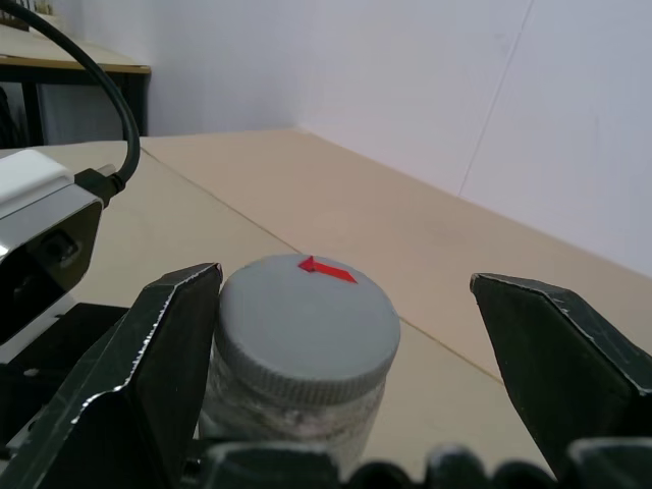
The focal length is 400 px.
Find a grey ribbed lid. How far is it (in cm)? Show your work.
Location: (311, 338)
Endpoints: (220, 318), (399, 342)
Size in the image = √((399 − 220)² + (342 − 318)²) = 181 px
Actual size ≈ 4.2 cm
Distance = focal length × actual size / size in the image = 400 × 4.2 / 181 = 9.3 cm
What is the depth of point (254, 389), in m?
0.09
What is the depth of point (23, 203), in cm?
11.5
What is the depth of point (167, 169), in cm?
57.7
